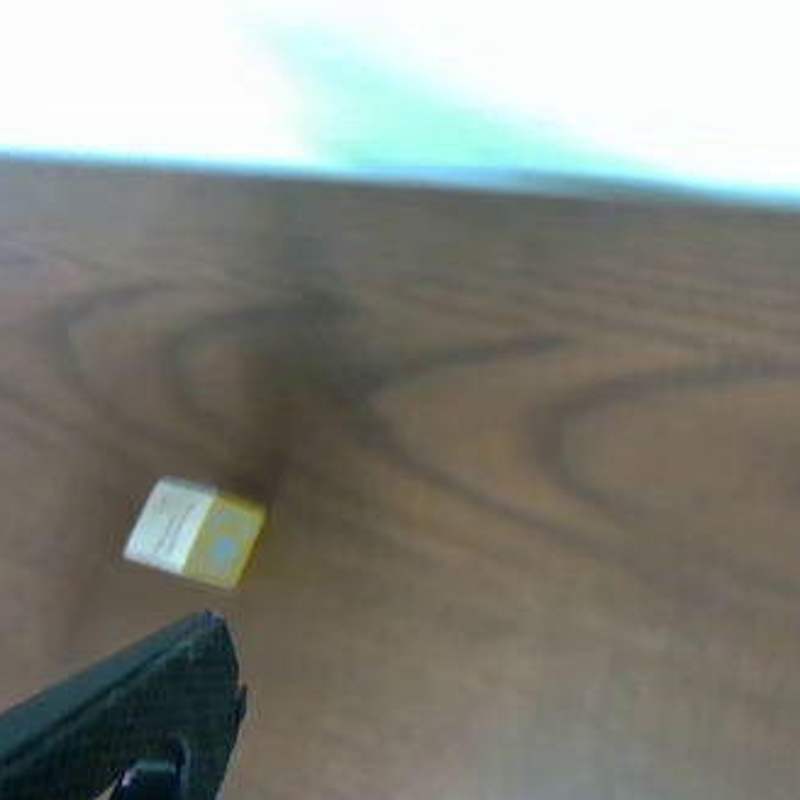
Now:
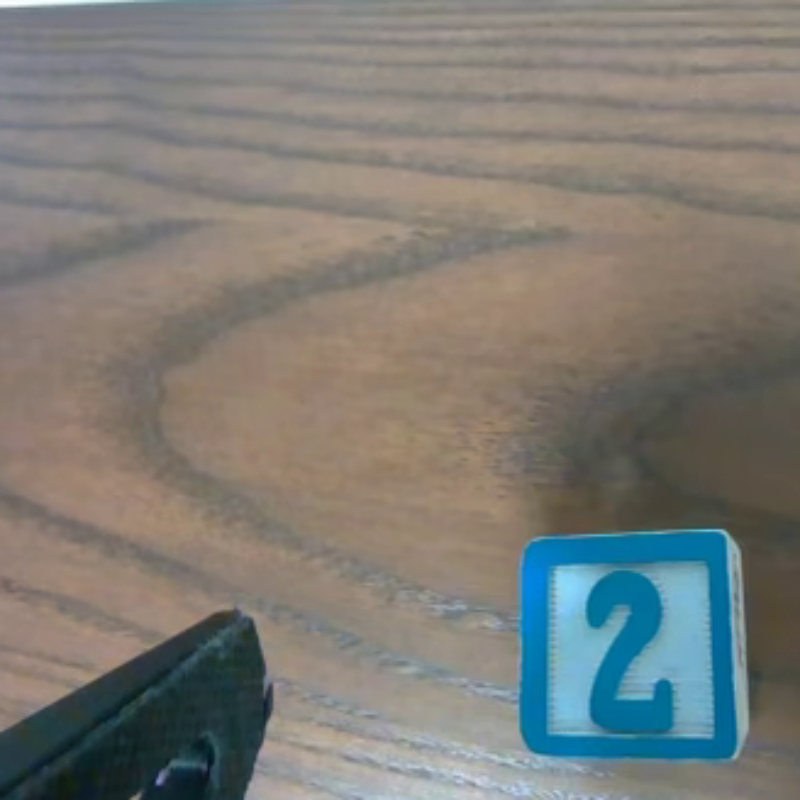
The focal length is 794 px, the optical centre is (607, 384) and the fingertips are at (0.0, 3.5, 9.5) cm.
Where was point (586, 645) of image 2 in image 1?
out of view
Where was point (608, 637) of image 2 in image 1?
out of view
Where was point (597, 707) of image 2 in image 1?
out of view
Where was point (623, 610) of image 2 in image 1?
out of view
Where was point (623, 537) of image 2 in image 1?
out of view
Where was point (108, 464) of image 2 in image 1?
[528, 475]
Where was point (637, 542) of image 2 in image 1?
out of view
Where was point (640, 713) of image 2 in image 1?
out of view
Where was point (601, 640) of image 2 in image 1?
out of view
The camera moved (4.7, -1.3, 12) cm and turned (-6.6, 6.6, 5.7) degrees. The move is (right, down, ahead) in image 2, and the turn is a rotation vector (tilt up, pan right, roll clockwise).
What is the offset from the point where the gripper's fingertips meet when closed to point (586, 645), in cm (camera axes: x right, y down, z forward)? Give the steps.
Same point in image 1: out of view, so can't triangulate
Depth ≈ 10.8 cm
Right of the camera = (x - centre x) * depth / focal length = (586 - 607) * 10.8 / 794 = -0.3 cm
Down from the camera = (y - centre y) * depth / focal length = (645 - 384) * 10.8 / 794 = 3.6 cm
Offset = (right, down, depth) - fingertips = (-0.3, 3.6, 10.8) - (0.0, 3.5, 9.5) = (-0.3, 0.1, 1.3) cm
If I closed now, would that point be between the fingertips? maybe
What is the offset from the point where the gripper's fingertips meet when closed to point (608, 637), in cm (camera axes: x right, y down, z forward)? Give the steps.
Same point in image 1: out of view, so can't triangulate
Depth ≈ 10.7 cm
Right of the camera = (x - centre x) * depth / focal length = (608 - 607) * 10.7 / 794 = 0.0 cm
Down from the camera = (y - centre y) * depth / focal length = (637 - 384) * 10.7 / 794 = 3.4 cm
Offset = (right, down, depth) - fingertips = (0.0, 3.4, 10.7) - (0.0, 3.5, 9.5) = (0.0, -0.1, 1.2) cm
If I closed now, would that point be between the fingertips? maybe
